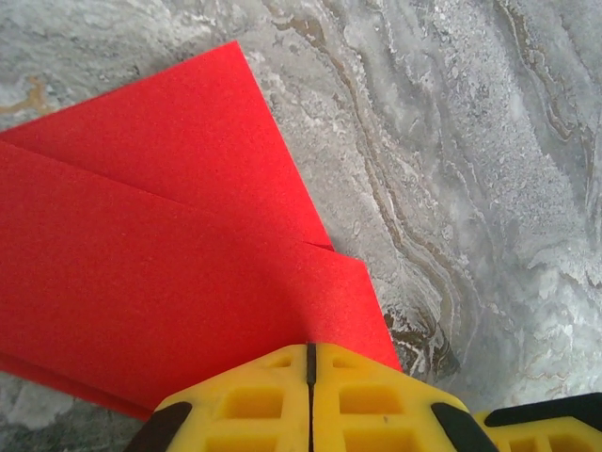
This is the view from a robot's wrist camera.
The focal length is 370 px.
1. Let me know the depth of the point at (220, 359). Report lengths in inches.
The point at (220, 359) sits about 3.1 in away.
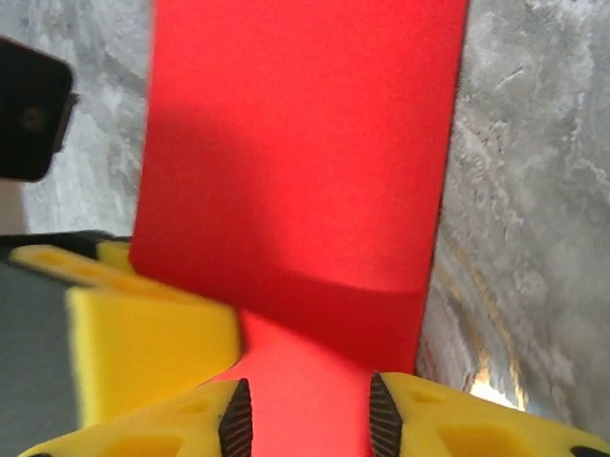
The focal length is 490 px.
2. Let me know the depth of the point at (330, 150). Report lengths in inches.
The point at (330, 150) sits about 4.8 in away.
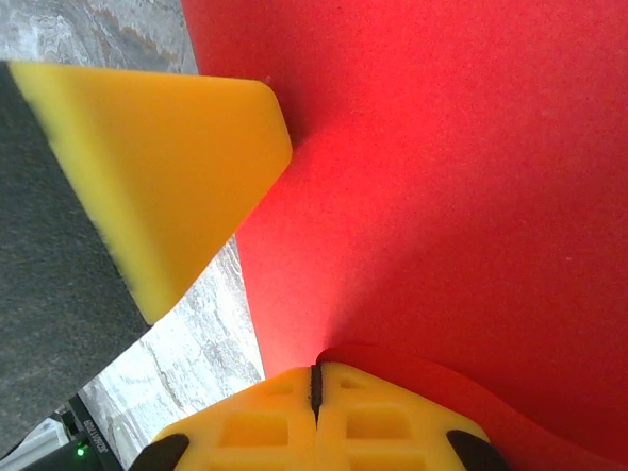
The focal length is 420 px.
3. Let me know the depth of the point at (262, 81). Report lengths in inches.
The point at (262, 81) sits about 3.3 in away.
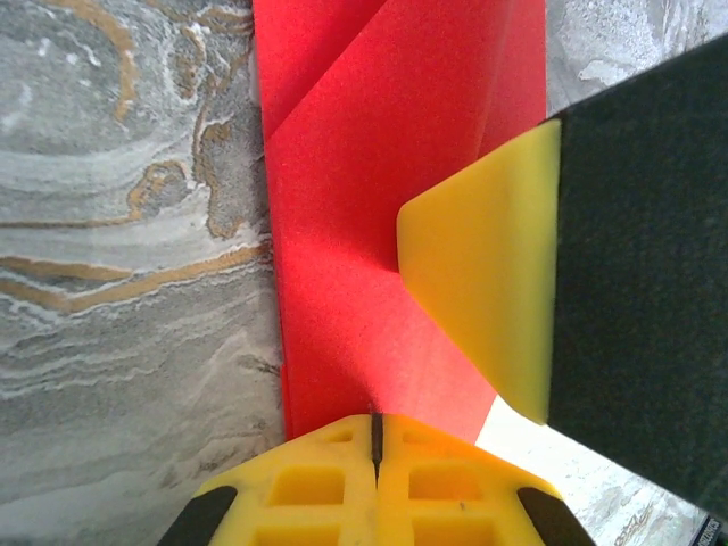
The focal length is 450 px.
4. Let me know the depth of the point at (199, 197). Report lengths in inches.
The point at (199, 197) sits about 2.8 in away.
